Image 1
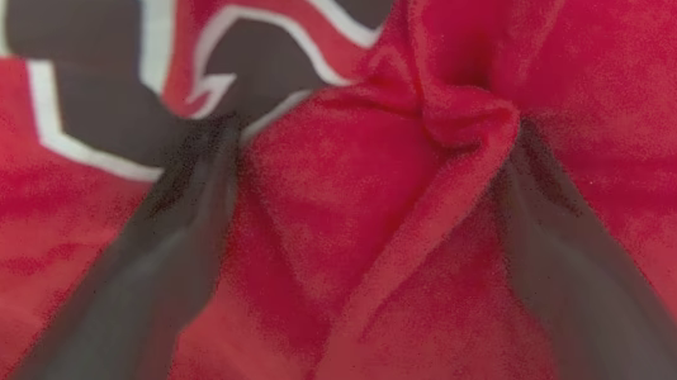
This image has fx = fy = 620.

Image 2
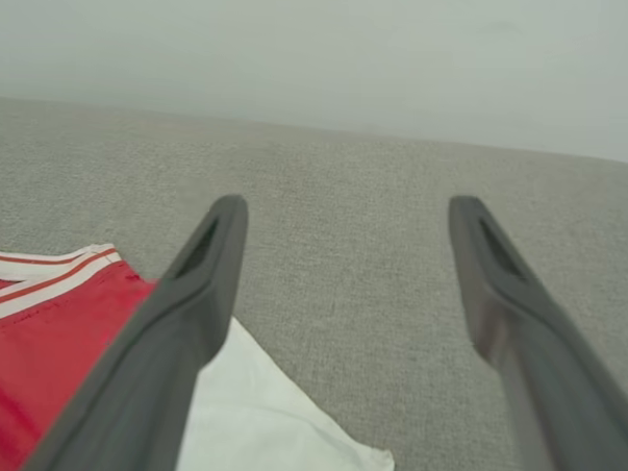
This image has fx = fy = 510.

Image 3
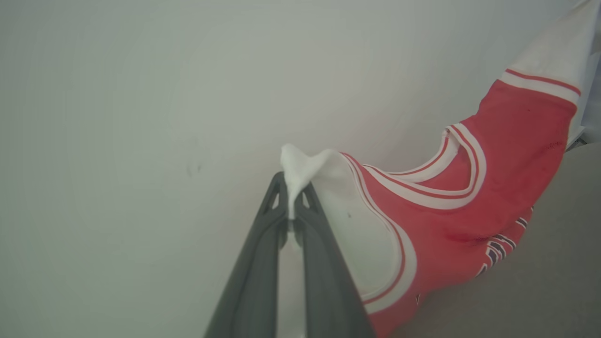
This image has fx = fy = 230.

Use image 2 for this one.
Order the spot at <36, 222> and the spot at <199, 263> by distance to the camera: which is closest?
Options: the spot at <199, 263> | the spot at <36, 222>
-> the spot at <199, 263>
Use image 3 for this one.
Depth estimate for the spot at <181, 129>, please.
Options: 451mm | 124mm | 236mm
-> 236mm
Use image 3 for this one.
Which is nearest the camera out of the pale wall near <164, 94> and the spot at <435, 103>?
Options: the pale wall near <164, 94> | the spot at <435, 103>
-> the pale wall near <164, 94>
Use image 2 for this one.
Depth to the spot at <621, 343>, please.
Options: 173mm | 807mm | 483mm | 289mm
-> 289mm
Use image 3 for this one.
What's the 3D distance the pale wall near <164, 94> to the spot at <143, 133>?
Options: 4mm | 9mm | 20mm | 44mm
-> 44mm
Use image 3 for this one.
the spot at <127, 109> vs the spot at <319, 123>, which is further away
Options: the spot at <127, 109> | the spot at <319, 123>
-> the spot at <319, 123>
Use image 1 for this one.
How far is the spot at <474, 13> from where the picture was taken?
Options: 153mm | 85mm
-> 85mm
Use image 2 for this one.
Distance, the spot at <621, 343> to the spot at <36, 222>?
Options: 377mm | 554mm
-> 377mm
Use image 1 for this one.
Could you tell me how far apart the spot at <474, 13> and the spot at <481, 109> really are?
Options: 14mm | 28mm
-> 14mm
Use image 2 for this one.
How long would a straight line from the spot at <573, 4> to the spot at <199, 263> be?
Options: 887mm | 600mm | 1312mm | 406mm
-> 600mm
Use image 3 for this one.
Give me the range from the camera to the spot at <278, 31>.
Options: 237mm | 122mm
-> 237mm
